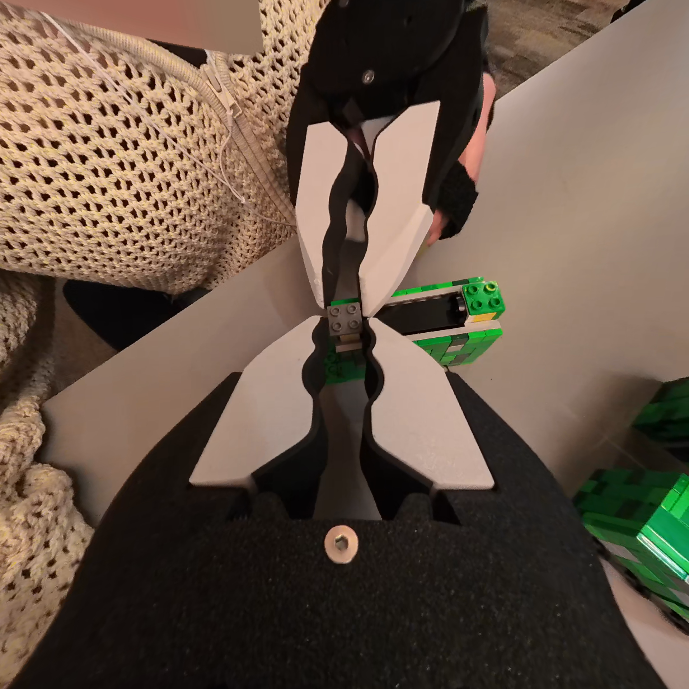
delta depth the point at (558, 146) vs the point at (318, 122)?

approx. 91 mm

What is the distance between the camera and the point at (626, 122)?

approx. 238 mm

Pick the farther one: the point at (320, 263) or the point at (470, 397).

the point at (320, 263)

